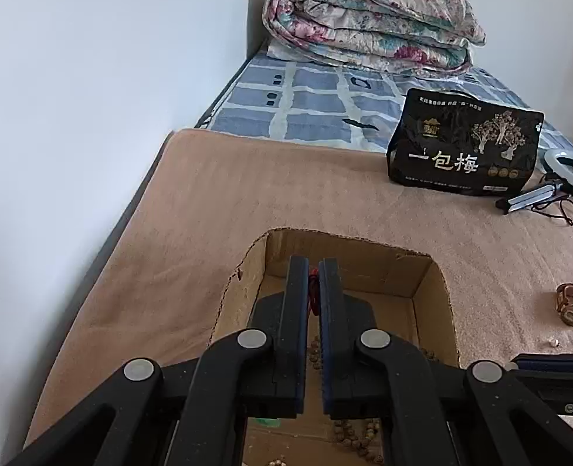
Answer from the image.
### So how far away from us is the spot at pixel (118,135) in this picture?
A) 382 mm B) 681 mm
A)

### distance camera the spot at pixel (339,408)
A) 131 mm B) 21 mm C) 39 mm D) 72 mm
D)

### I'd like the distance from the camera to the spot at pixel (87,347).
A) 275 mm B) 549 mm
A)

